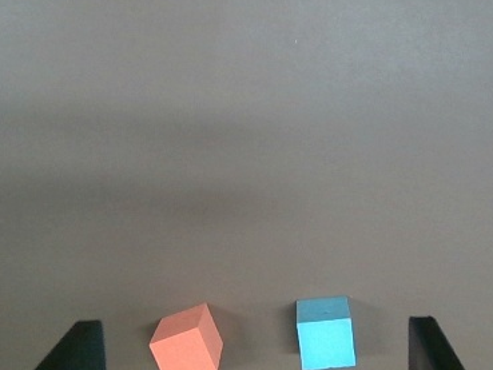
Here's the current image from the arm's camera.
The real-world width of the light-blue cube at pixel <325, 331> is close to 6.1 centimeters.
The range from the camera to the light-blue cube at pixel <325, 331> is 57.7 centimeters.
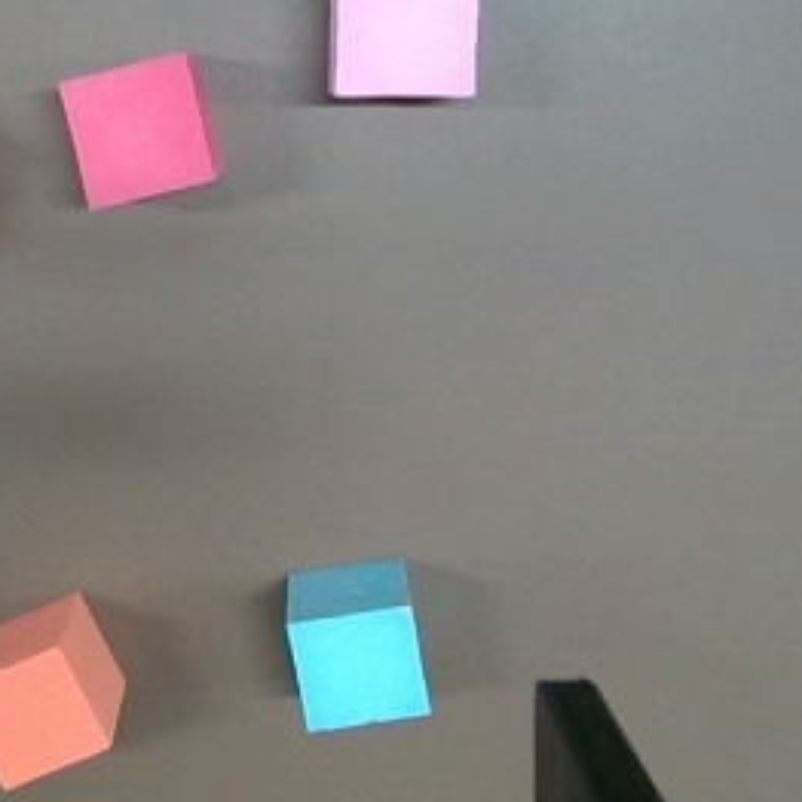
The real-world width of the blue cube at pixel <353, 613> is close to 6.2 centimeters.
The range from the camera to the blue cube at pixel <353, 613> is 56.7 centimeters.
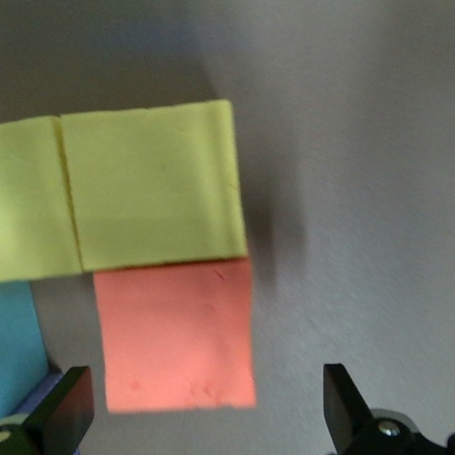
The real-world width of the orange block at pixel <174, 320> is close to 5.8 centimeters.
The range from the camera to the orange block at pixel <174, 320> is 15.4 centimeters.
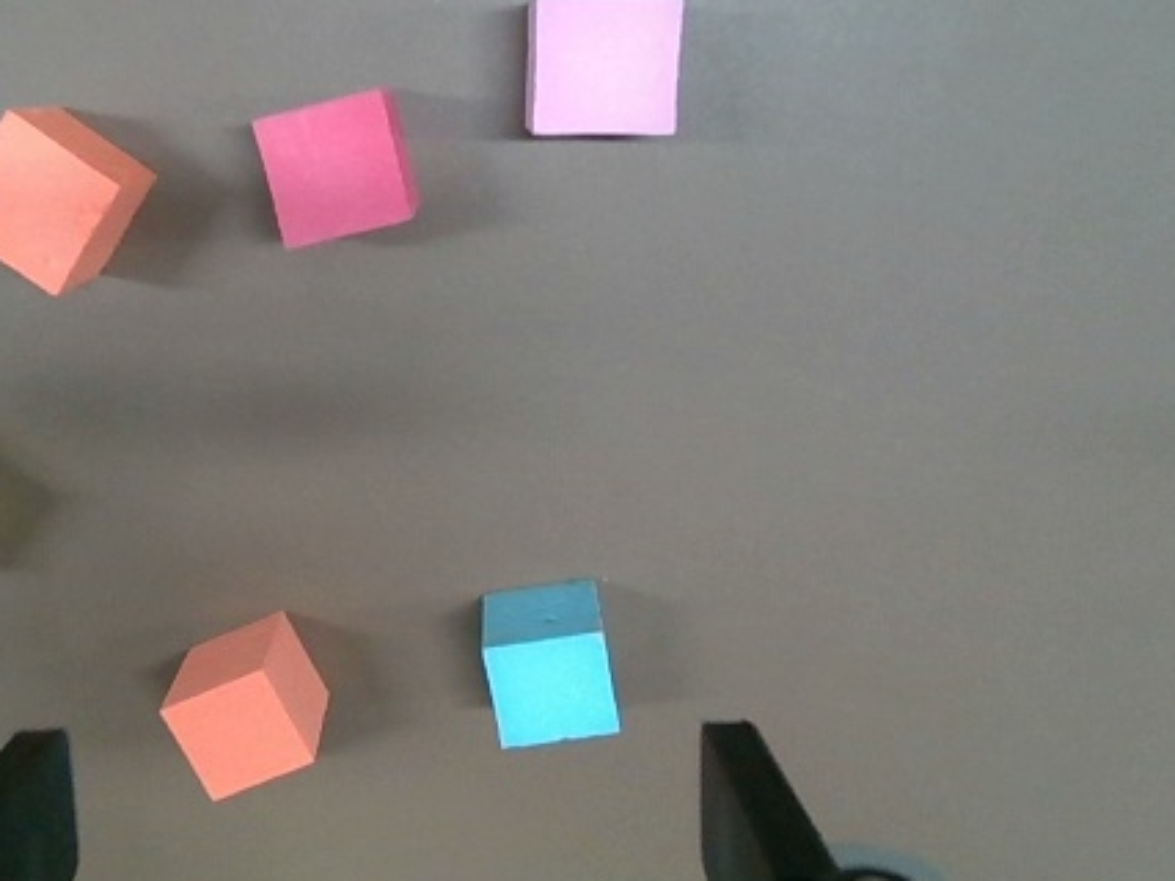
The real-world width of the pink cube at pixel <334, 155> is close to 6.2 centimeters.
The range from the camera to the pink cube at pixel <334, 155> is 46.9 centimeters.
